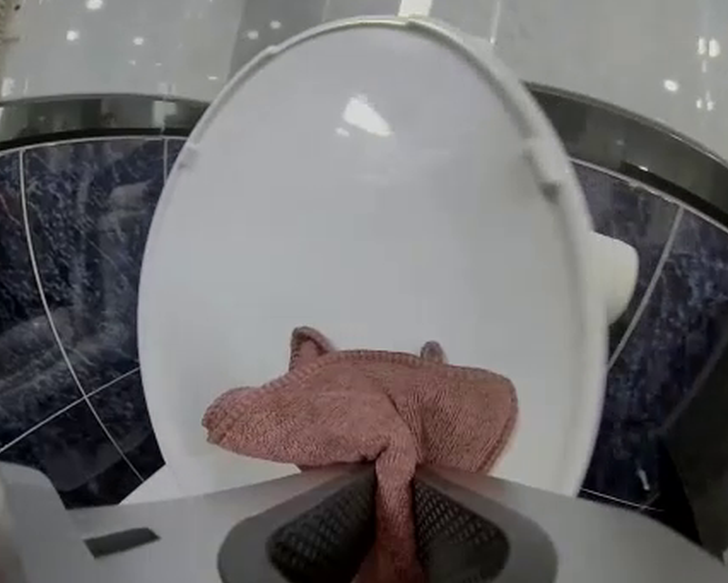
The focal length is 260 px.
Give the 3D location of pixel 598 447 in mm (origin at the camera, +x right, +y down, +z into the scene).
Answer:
(313, 201, 221)

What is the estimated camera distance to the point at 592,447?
0.743 ft

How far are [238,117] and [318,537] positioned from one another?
0.684 feet

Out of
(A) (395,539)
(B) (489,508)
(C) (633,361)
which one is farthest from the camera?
(C) (633,361)

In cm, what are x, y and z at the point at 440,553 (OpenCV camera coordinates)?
(2.4, 9.0, 6.0)

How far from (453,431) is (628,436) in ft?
1.13

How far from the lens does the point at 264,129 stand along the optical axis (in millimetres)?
140

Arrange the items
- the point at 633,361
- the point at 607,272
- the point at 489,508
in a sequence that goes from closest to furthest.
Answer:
the point at 489,508 → the point at 607,272 → the point at 633,361

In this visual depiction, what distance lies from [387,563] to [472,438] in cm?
6.8

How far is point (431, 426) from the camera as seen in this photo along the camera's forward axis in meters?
0.09

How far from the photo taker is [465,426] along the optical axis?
0.09m

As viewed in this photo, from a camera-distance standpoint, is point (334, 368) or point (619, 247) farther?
point (619, 247)

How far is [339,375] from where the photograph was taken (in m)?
0.11

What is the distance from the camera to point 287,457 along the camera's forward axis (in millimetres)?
95

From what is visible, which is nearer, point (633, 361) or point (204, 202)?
point (204, 202)

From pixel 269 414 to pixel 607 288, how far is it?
0.778 ft

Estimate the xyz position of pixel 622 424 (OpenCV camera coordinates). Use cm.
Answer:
(32.4, 15.9, 20.1)

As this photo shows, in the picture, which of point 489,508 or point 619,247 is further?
point 619,247

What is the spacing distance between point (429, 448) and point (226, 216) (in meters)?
0.18

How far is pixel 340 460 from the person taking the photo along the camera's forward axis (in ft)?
0.30

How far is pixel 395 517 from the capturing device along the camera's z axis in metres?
0.08

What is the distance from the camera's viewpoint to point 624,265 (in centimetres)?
14.2

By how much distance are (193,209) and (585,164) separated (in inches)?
13.01
